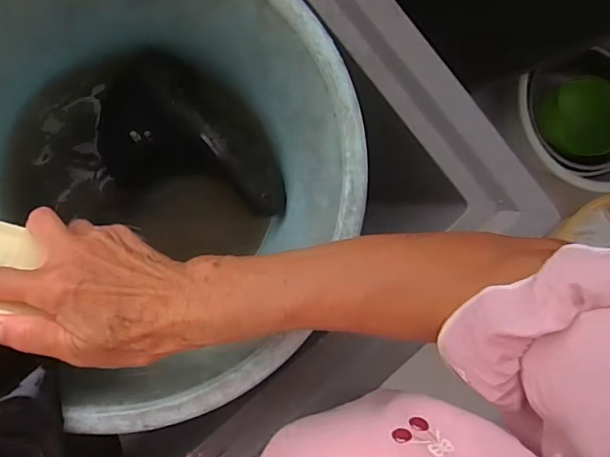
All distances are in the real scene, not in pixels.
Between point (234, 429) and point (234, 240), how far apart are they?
0.18 meters

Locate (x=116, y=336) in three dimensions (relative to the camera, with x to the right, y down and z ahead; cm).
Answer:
(-10.1, 5.7, 25.5)

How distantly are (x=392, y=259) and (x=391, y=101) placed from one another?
0.703 feet

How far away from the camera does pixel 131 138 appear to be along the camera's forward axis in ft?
1.53

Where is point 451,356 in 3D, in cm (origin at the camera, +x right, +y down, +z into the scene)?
(7.2, 6.3, 26.4)

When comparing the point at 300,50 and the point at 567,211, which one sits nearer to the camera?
the point at 300,50

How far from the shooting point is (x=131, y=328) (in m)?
0.26

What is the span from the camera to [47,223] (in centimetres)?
27.3

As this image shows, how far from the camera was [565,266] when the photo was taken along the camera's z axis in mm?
232

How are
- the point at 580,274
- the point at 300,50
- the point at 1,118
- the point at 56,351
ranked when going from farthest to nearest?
the point at 1,118
the point at 300,50
the point at 56,351
the point at 580,274

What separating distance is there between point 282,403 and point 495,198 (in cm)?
26.0

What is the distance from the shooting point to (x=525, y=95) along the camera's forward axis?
927mm

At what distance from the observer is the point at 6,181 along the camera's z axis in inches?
17.63

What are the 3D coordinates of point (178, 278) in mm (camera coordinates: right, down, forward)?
(-72, 28, 273)

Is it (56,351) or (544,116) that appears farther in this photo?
(544,116)

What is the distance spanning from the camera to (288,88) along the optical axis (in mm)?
402

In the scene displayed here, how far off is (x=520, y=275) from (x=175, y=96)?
34.4cm

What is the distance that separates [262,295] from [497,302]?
0.372 ft

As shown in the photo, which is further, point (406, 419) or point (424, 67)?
point (424, 67)

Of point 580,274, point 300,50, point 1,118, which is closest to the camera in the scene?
point 580,274

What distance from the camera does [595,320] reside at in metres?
0.23

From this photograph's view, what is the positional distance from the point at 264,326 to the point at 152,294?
6.4 cm

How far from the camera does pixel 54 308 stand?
9.85 inches
